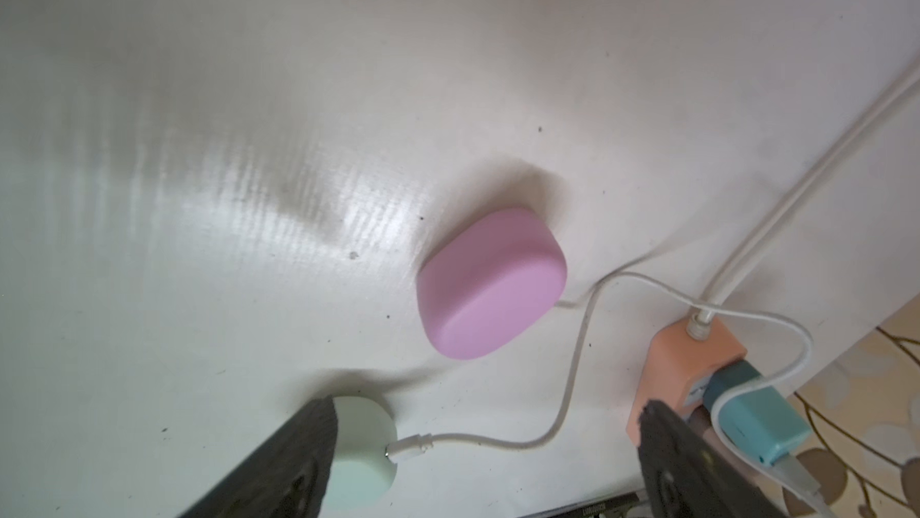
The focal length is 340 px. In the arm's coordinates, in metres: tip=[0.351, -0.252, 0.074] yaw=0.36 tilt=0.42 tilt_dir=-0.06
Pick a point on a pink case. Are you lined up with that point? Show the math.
Pink case: at (494, 280)
Where the gripper would land: (451, 322)
Gap right in the picture: about 0.016 m
Gap up in the picture: about 0.013 m
Picture right, in the arm's axes = (cos(yaw), sin(yaw)) = (cos(0.36), sin(0.36)) = (0.936, 0.352)
Picture up, in the arm's axes = (-sin(yaw), cos(yaw)) = (-0.352, 0.936)
Move = gap right * picture right + gap up * picture up = 0.016 * (0.936, 0.352) + 0.013 * (-0.352, 0.936) = (0.010, 0.018) m
Target = tip + move = (0.351, -0.252) + (0.010, 0.018) = (0.361, -0.234) m
Length of the move = sqrt(0.010^2 + 0.018^2) = 0.021 m
Lined up (within 0.02 m)? 0.021 >= 0.02, so no
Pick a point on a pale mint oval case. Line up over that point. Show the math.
Pale mint oval case: at (363, 471)
Where the gripper would land: (451, 322)
Gap right in the picture: about -0.045 m
Gap up in the picture: about -0.075 m
Picture right, in the arm's axes = (cos(yaw), sin(yaw)) = (cos(0.36), sin(0.36)) = (0.936, 0.352)
Picture up, in the arm's axes = (-sin(yaw), cos(yaw)) = (-0.352, 0.936)
Move = gap right * picture right + gap up * picture up = -0.045 * (0.936, 0.352) + (-0.075) * (-0.352, 0.936) = (-0.016, -0.086) m
Target = tip + move = (0.351, -0.252) + (-0.016, -0.086) = (0.335, -0.338) m
Length of the move = sqrt((-0.016)^2 + (-0.086)^2) = 0.087 m
Lined up before the move (within 0.02 m)? 0.087 >= 0.02, so no
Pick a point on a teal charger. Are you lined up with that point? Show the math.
Teal charger: at (761, 422)
Where the gripper would land: (451, 322)
Gap right in the picture: about 0.164 m
Gap up in the picture: about -0.107 m
Picture right, in the arm's axes = (cos(yaw), sin(yaw)) = (cos(0.36), sin(0.36)) = (0.936, 0.352)
Picture up, in the arm's axes = (-sin(yaw), cos(yaw)) = (-0.352, 0.936)
Move = gap right * picture right + gap up * picture up = 0.164 * (0.936, 0.352) + (-0.107) * (-0.352, 0.936) = (0.191, -0.042) m
Target = tip + move = (0.351, -0.252) + (0.191, -0.042) = (0.542, -0.294) m
Length of the move = sqrt(0.191^2 + (-0.042)^2) = 0.196 m
Lined up (within 0.02 m)? 0.196 >= 0.02, so no
